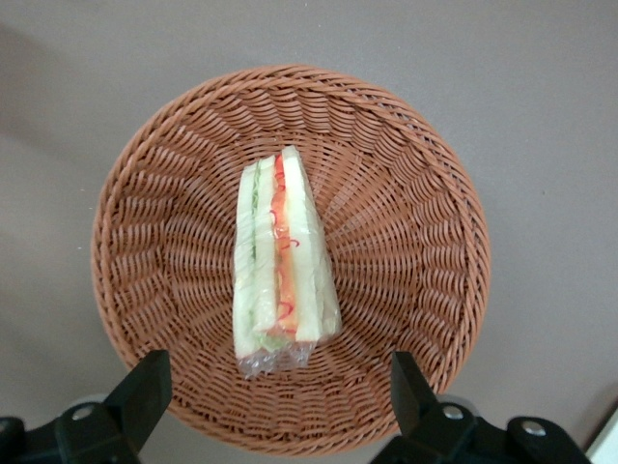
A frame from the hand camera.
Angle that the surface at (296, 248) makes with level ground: 41 deg
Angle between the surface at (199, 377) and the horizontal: 57 deg
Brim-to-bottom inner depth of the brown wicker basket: 46 mm
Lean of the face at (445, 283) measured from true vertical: 25 deg
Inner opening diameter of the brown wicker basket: 275 mm
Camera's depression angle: 81 deg
